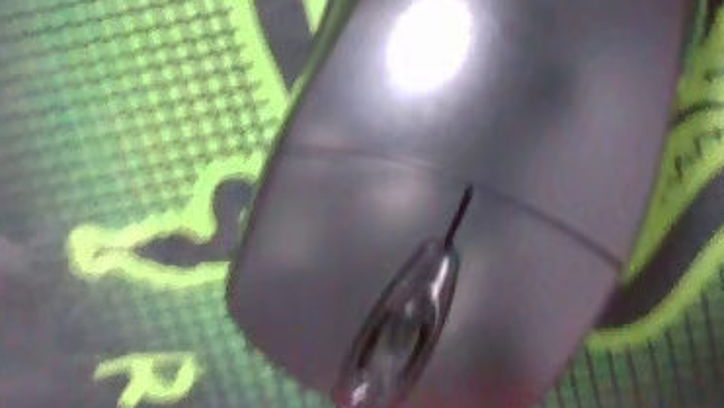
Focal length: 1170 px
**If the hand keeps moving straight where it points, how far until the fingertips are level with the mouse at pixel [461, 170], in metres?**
0.053 m.

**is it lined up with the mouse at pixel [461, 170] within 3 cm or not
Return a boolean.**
true

